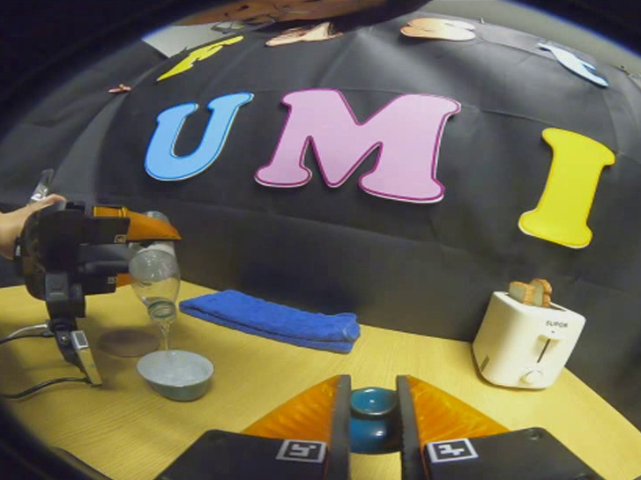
the spot at [475, 141] depth:
16.2 in
the spot at [443, 274] distance from viewpoint:
18.3 in
depth reading for the spot at [415, 189]:
18.1 in
sensor-to-spot at [377, 437] distance:
3.3 in
the spot at [279, 167] vs the spot at [493, 439] closest:
The spot at [493, 439]
camera range to the spot at [263, 151]:
21.5 in
distance between the spot at [279, 167] and the spot at [415, 189]:
11.0 in
